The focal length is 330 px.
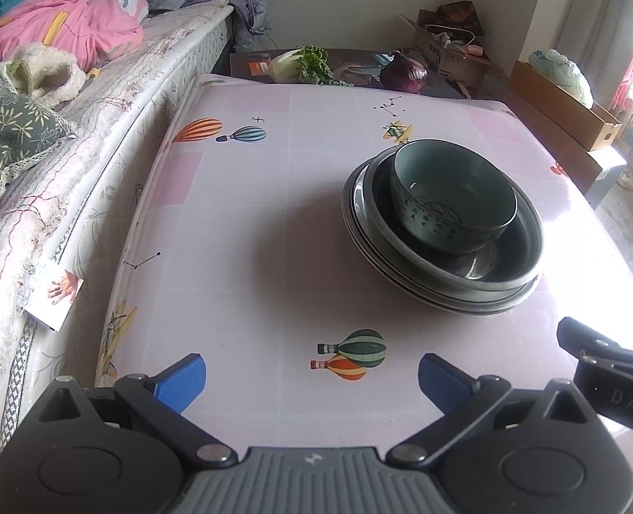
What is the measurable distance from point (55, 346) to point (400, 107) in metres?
0.582

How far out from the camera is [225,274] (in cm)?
27.1

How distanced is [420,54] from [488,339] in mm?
1864

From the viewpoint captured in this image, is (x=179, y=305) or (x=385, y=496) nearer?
(x=385, y=496)

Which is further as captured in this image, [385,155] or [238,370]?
[385,155]

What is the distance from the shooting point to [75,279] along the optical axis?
0.868 ft

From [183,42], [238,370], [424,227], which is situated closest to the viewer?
[238,370]

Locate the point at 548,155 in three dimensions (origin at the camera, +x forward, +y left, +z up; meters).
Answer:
(0.479, -0.426, 0.196)

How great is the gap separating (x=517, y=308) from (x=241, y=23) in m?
1.622

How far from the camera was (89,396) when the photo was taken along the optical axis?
0.075 metres

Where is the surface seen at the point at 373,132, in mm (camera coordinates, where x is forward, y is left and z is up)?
(432, -79, 173)

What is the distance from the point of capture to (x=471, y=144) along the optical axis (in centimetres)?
44.6

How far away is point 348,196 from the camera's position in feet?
0.932

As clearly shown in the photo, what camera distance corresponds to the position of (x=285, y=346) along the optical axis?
237mm

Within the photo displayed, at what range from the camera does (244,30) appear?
4.374ft

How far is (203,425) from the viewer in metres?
0.195

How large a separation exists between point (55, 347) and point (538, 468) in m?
0.391

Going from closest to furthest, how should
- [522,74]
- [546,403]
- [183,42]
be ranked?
[546,403]
[183,42]
[522,74]

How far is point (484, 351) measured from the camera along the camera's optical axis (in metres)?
0.243

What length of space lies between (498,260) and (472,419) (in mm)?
249

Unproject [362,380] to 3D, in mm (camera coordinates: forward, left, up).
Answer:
(225, -33, -89)

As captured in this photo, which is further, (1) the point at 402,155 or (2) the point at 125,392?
(1) the point at 402,155

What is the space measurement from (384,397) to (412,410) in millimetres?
23
